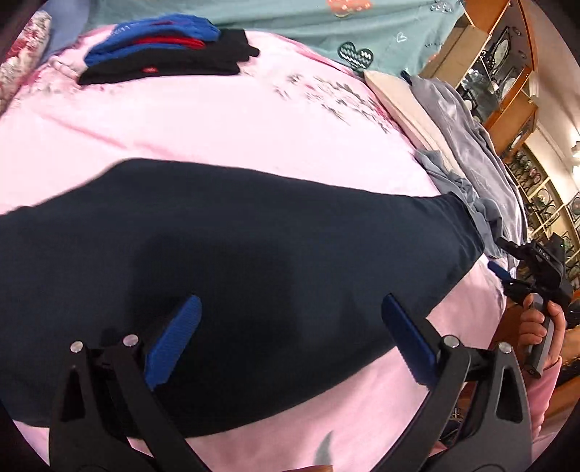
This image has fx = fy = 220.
| camera depth of the pink floral bedspread at (x=225, y=120) (centimetres) | 23.2 |
| the point at (x=165, y=359) depth (from camera) (centimetres) | 7.0 |
| the point at (x=265, y=375) camera distance (centimetres) | 11.1 |
| the point at (x=364, y=174) depth (from camera) (centimetres) | 28.3 |
| the point at (x=165, y=359) distance from the pink floral bedspread at (x=225, y=120) (centimetres) | 24.6 |
| the point at (x=265, y=375) to the point at (x=198, y=157) dist (centimetres) | 18.5 |
| depth of the point at (x=335, y=157) (centimetres) | 27.6 |
